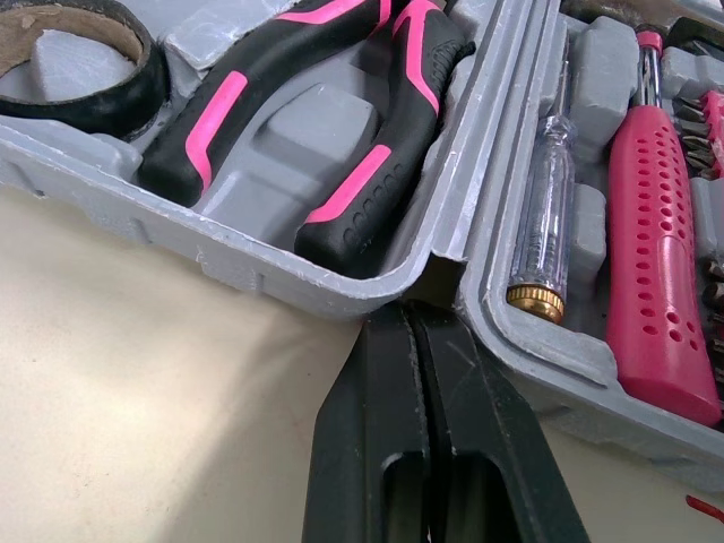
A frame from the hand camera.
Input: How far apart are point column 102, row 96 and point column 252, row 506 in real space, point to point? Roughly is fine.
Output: About 9cm, straight-line.
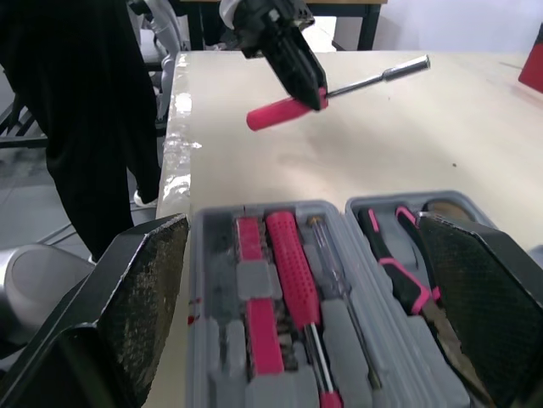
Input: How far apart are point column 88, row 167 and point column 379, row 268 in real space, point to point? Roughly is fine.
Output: About 82cm, straight-line.
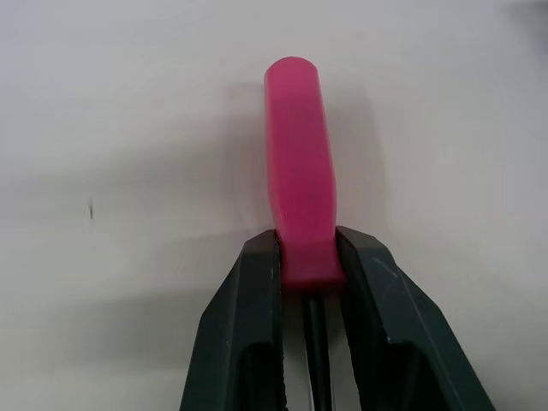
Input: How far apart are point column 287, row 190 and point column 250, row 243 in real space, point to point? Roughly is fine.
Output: About 2cm, straight-line.
